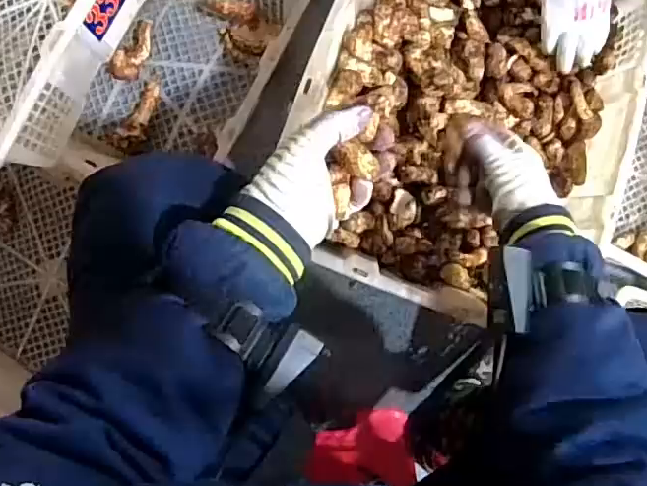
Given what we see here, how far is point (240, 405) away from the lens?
16.38 inches

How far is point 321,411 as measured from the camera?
3.005 feet

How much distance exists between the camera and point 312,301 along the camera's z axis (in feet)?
2.995

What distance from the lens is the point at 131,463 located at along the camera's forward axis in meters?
0.335

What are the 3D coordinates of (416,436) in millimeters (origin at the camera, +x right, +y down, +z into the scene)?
(135, 278, 830)

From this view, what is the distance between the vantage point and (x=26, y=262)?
0.887 meters

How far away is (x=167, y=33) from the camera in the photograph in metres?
0.912

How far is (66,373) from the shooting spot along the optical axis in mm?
357

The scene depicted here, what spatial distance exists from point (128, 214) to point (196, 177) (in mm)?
66

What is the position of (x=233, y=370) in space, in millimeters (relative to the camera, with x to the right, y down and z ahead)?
(-61, 88, 406)

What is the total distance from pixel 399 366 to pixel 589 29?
0.560 meters

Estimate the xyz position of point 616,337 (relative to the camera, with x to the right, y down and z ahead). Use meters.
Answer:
(0.215, 0.070, 0.402)

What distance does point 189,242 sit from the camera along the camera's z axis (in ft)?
1.318

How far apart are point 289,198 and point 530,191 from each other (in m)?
0.217

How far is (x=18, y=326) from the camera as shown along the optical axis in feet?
2.897
